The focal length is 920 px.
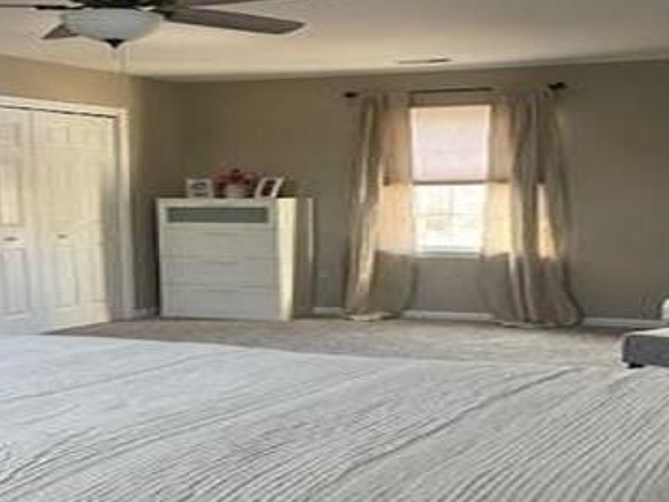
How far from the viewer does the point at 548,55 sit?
706cm

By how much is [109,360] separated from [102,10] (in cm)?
168

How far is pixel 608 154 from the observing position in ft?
24.8

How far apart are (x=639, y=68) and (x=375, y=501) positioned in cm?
686

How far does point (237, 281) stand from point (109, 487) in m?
6.70

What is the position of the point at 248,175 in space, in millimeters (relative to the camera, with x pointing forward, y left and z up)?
(8468, 793, 693)

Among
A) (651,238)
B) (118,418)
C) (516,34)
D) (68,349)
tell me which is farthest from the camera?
(651,238)

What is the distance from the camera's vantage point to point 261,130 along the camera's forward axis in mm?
8463

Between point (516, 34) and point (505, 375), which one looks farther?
point (516, 34)

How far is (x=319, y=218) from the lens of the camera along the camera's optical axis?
8.36 metres

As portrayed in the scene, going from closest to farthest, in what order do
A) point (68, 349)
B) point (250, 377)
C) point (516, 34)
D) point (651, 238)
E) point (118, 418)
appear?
point (118, 418) → point (250, 377) → point (68, 349) → point (516, 34) → point (651, 238)

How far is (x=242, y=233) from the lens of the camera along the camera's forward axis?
26.0 feet

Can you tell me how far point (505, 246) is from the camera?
779 centimetres

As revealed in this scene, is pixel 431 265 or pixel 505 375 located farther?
pixel 431 265

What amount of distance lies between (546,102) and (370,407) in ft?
20.3

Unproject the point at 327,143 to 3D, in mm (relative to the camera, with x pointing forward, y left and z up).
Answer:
(8265, 71, 953)

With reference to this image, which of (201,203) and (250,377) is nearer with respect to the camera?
(250,377)

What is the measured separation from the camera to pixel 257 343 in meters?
6.80

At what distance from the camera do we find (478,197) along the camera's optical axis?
8.02 meters

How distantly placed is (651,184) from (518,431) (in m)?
6.33

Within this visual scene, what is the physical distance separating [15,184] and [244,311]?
223cm

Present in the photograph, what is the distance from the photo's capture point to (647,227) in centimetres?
752

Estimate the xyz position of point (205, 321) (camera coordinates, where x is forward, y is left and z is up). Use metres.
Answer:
(7.86, 1.11, -0.60)
